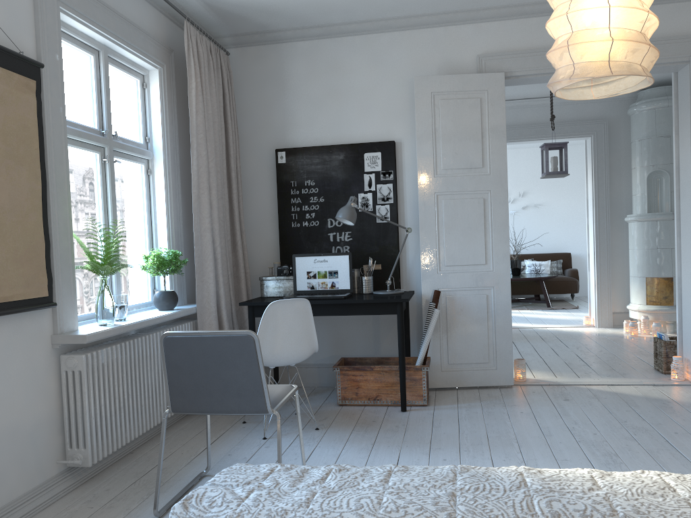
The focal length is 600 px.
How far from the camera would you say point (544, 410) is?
3882 mm

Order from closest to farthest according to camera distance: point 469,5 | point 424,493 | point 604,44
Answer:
1. point 424,493
2. point 604,44
3. point 469,5

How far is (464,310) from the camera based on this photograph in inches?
176

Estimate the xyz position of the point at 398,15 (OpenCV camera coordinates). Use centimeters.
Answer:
(40, -190, 447)

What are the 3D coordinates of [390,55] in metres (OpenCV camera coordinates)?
(0.35, -1.65, 4.61)

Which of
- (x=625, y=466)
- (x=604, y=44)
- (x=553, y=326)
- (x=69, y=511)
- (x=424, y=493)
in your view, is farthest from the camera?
(x=553, y=326)

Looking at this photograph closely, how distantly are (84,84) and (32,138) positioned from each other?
0.81 meters

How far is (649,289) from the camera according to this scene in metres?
6.70

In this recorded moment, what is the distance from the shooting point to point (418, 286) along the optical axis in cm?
465

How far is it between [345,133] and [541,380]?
2457 mm

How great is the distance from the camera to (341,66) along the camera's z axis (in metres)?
4.68

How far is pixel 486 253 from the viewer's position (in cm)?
447

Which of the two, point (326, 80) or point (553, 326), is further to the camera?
point (553, 326)

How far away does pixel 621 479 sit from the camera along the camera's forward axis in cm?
125

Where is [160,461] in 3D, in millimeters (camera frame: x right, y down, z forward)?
(-781, 812, 2532)

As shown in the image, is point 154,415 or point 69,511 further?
point 154,415

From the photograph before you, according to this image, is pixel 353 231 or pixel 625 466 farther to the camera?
pixel 353 231

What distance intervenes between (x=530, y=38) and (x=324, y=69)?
1.56 meters

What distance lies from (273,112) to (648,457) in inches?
139

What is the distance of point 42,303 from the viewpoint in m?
2.73

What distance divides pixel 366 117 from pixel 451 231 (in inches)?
44.3

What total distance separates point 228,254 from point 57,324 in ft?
5.47

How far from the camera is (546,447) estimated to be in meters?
3.19
